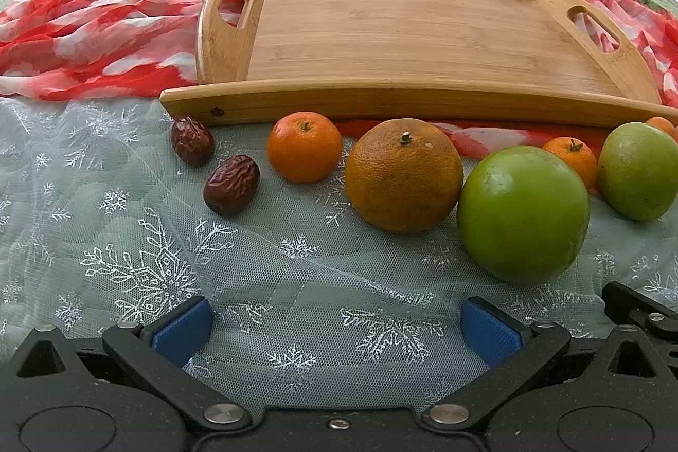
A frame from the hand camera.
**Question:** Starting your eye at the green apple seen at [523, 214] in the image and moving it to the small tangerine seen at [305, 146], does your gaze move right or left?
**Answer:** left

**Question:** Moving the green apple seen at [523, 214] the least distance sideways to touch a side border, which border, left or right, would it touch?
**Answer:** right

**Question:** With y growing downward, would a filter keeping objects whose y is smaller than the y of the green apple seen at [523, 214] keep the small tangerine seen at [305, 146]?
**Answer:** yes

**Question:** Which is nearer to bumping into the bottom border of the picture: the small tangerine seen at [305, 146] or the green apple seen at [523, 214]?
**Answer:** the green apple

